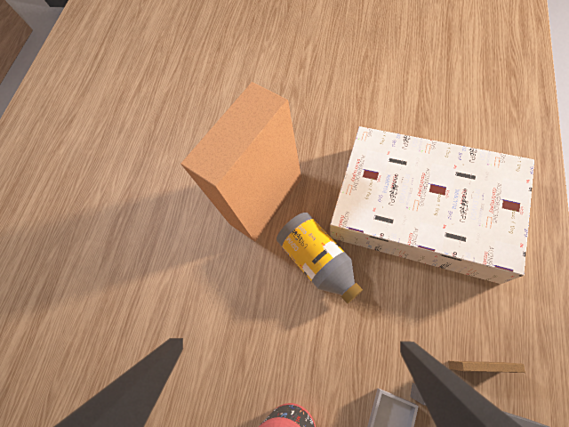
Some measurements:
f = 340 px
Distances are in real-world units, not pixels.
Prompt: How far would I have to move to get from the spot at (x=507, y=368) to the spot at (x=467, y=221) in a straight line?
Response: 0.19 m

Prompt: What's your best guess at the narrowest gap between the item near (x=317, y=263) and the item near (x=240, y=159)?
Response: 0.04 m

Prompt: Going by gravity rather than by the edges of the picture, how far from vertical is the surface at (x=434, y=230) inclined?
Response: 90°

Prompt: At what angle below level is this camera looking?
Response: 67°

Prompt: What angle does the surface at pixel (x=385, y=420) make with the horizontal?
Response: 0°

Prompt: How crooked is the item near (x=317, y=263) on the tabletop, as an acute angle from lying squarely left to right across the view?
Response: 51°

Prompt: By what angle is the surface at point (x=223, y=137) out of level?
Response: 0°

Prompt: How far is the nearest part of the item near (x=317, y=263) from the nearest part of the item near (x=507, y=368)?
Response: 0.14 m

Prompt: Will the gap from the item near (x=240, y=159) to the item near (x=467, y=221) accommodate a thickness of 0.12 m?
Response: No

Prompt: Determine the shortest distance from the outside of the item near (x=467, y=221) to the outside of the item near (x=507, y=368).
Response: 0.11 m

